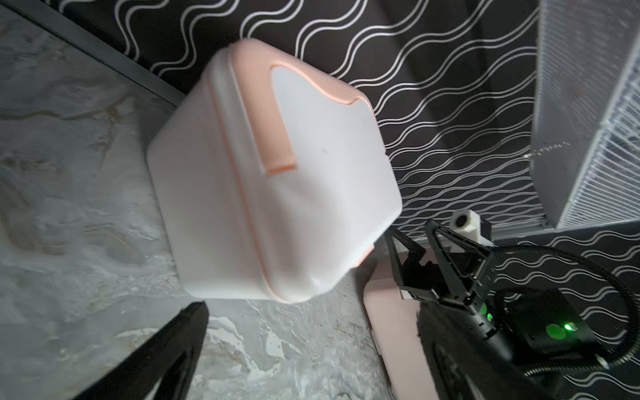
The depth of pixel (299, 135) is 14.4cm.
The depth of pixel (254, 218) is 13.3cm.
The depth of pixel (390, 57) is 25.0cm.
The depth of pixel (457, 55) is 25.1cm.
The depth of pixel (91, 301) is 15.7cm.
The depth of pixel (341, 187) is 16.6cm.
